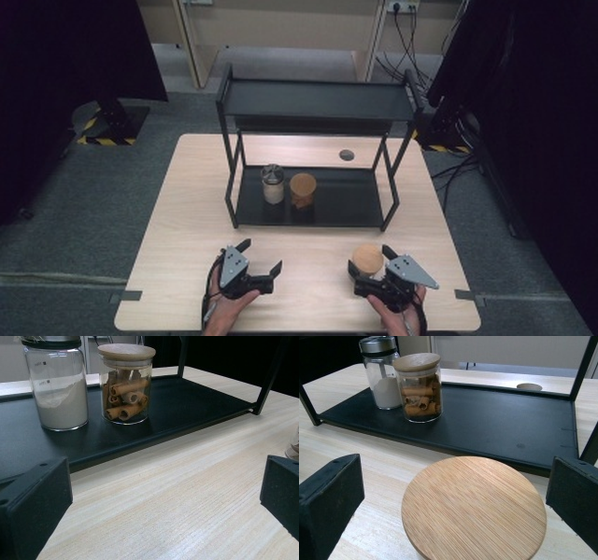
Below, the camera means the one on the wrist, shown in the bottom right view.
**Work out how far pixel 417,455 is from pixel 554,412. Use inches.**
9.4 inches.

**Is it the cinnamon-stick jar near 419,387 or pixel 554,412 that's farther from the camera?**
Pixel 554,412.

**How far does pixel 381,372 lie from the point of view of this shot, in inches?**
12.9 inches.

